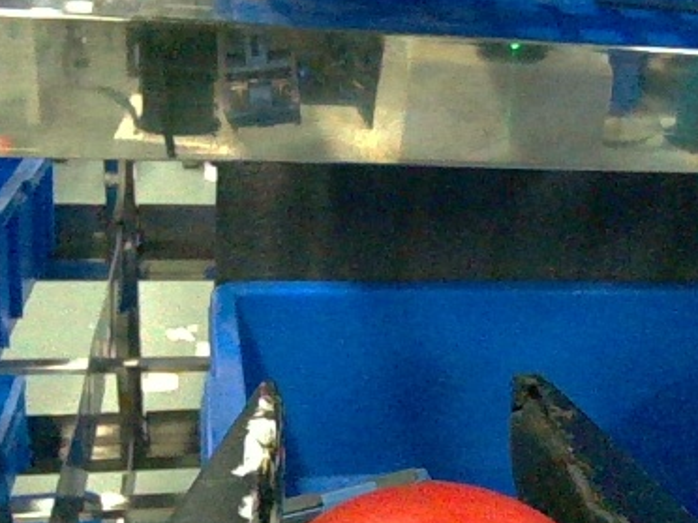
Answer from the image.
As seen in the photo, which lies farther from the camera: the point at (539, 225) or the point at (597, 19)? point at (539, 225)
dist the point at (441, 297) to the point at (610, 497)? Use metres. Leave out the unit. 0.469
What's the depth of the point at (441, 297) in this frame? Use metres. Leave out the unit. 0.541
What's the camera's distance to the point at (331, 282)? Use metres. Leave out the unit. 0.537
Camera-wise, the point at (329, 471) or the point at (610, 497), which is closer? point at (610, 497)
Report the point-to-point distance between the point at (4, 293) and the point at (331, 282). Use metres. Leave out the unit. 0.368
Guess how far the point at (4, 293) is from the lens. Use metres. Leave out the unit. 0.720
